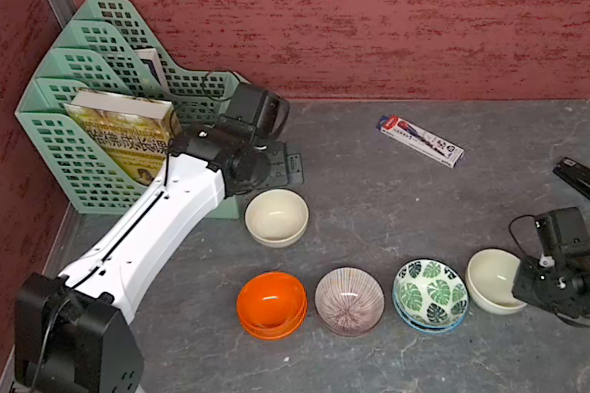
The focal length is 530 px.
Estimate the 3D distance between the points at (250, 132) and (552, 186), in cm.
71.3
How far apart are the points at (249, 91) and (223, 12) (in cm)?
48.9
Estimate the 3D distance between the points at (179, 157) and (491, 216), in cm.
68.3
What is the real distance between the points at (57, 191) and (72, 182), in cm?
4.5
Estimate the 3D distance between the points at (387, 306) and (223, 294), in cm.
29.6
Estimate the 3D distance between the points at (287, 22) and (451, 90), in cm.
42.1
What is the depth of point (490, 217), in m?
1.040
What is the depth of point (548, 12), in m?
1.077
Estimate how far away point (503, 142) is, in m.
1.165
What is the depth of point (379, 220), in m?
1.035
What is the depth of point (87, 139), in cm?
87.3
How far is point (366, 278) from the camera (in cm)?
88.5
